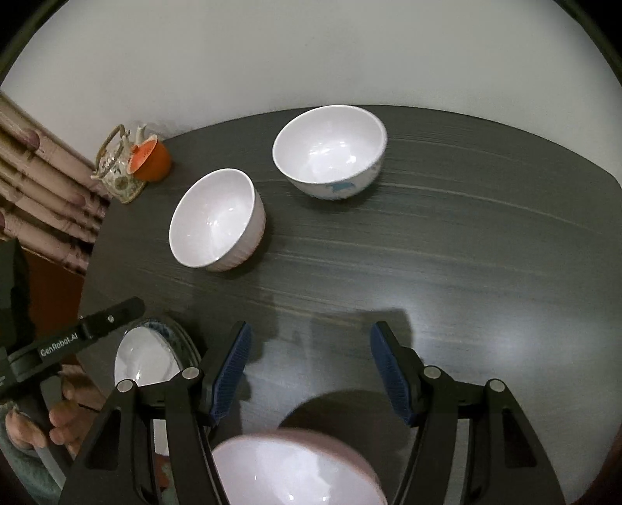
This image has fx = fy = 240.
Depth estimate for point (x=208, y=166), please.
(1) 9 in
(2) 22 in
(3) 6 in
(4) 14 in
4
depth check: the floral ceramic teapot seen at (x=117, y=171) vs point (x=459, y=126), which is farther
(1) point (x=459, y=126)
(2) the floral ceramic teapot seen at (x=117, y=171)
2
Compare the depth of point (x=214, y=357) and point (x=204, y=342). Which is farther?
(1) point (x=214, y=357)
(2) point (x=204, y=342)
2
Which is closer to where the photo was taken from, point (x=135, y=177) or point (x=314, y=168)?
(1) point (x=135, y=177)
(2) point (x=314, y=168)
2
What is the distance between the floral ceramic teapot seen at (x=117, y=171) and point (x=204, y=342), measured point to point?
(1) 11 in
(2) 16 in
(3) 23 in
2
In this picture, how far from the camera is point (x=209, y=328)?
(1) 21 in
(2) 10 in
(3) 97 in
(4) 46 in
2
